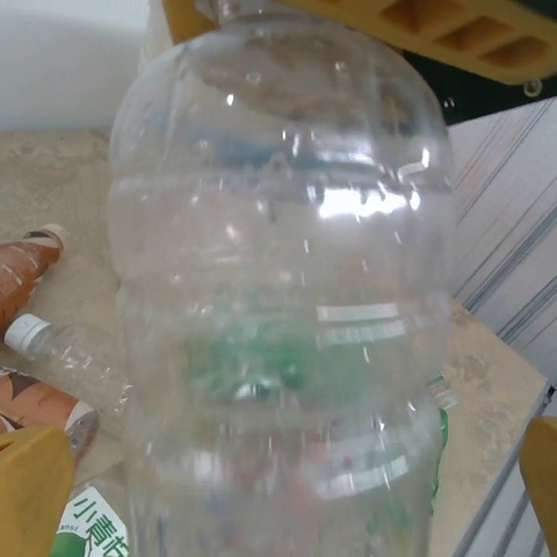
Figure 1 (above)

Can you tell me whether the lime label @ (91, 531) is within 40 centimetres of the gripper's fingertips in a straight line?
yes
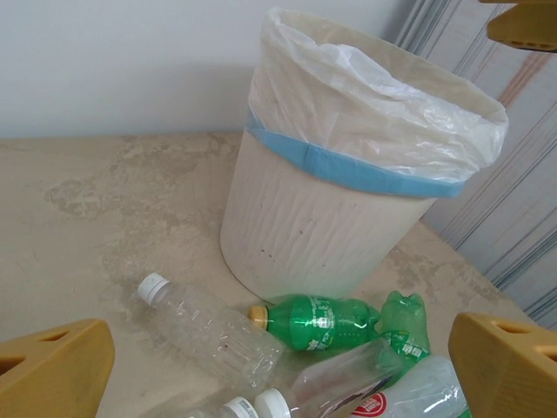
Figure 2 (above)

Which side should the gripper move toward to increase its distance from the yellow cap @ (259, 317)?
right
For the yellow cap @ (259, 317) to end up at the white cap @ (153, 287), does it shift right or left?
left
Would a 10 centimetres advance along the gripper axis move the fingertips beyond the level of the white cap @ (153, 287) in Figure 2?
no
